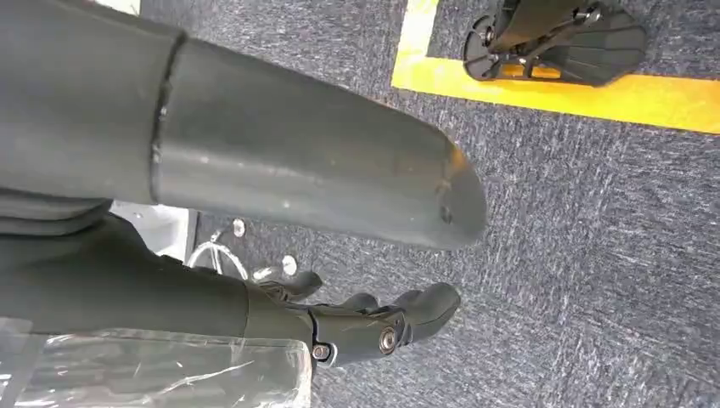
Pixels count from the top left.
The surface at (615, 388) is at a depth of 48.6 centimetres.
Relative to the camera, the surface at (290, 252) sits at a depth of 83.1 centimetres.
From where the picture was taken, the surface at (649, 386) is about 46.4 centimetres away.
The distance between the lens and the surface at (661, 223) is 43.7 centimetres.
